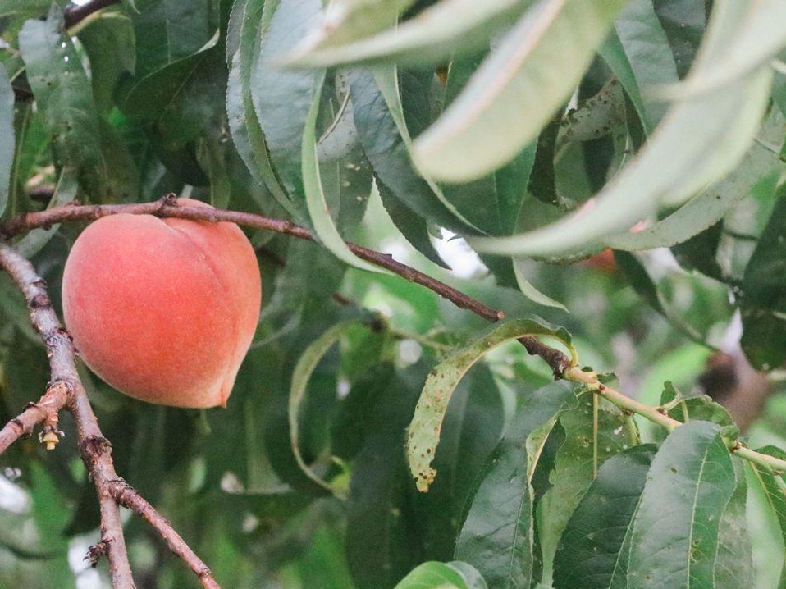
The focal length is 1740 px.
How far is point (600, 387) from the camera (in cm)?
64.4
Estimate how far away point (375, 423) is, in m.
0.873
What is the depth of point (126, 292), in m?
0.669
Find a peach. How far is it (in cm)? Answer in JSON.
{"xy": [163, 306], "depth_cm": 67.2}
